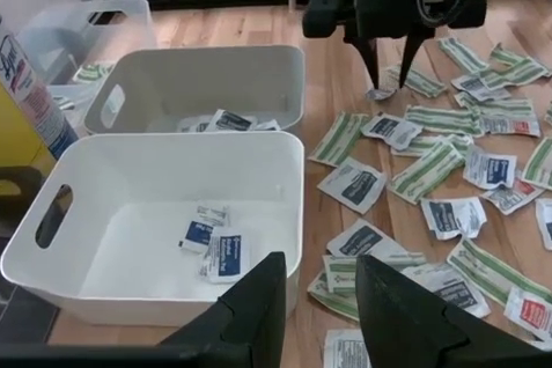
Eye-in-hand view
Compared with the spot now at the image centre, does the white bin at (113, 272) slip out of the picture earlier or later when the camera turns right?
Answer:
earlier
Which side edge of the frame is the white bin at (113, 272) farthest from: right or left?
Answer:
right
